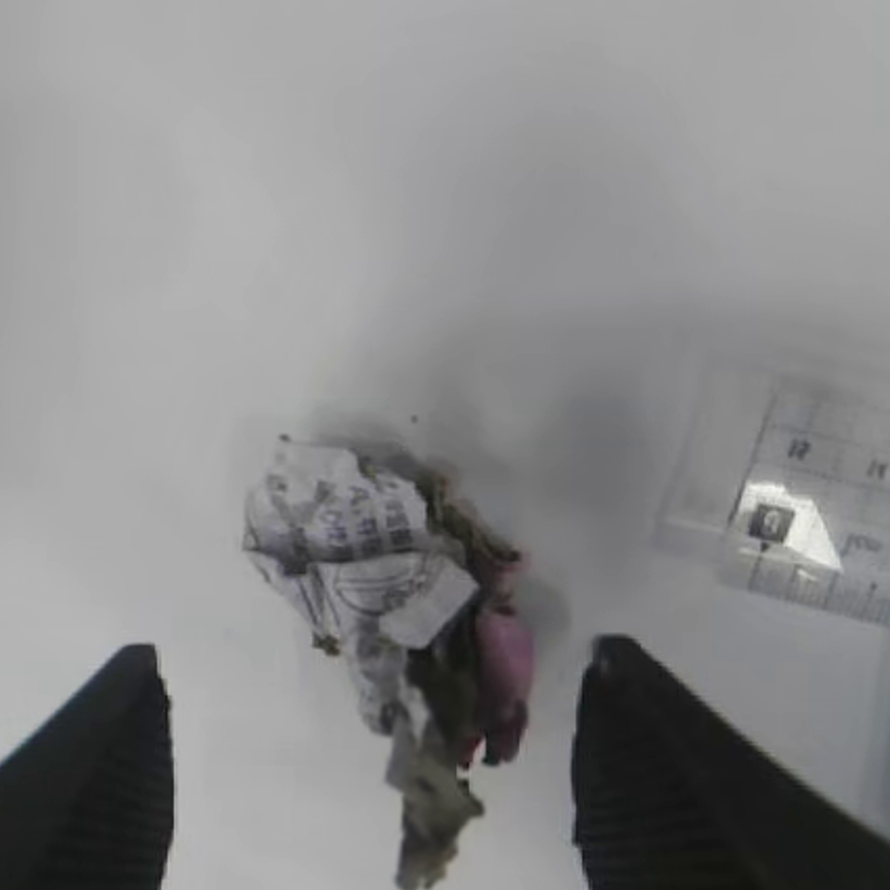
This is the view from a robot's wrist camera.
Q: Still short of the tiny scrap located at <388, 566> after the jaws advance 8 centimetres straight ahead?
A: no
